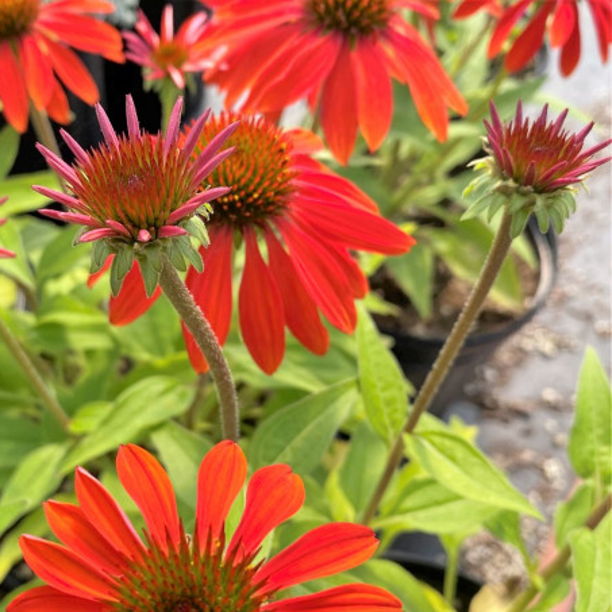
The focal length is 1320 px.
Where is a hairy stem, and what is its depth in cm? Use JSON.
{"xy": [445, 357], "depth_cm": 38.6}
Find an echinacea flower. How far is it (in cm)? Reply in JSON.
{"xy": [289, 239], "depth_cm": 39.9}
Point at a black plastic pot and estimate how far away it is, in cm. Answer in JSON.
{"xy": [476, 342], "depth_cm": 65.9}
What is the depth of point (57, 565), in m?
0.331
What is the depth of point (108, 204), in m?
0.312
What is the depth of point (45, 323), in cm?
52.9
